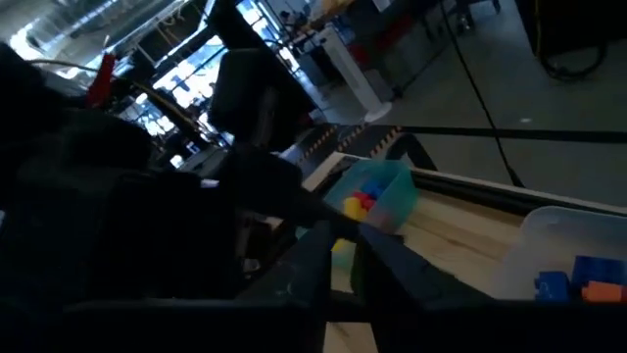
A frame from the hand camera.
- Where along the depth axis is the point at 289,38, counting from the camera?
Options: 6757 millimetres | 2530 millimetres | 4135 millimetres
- 4135 millimetres
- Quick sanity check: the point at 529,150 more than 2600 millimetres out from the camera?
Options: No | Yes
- No
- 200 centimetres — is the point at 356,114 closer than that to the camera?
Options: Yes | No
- No
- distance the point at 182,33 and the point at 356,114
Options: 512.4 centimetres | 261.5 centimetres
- 261.5 centimetres
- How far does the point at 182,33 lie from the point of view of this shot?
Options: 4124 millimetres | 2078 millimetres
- 4124 millimetres
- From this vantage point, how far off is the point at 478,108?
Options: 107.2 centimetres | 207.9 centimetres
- 207.9 centimetres
